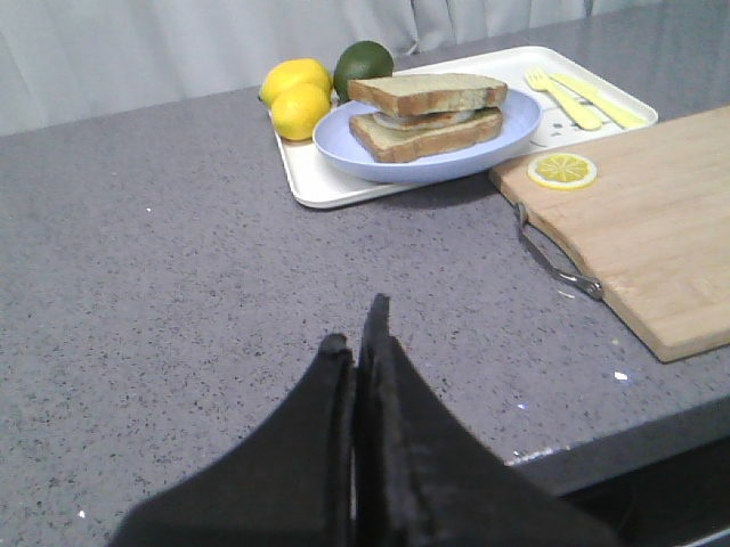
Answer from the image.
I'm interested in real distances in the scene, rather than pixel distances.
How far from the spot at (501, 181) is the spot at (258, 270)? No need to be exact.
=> approx. 9 in
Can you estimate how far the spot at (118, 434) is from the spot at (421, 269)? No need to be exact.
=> approx. 9 in
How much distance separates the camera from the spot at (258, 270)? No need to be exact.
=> approx. 18 in
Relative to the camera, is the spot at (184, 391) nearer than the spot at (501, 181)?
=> yes
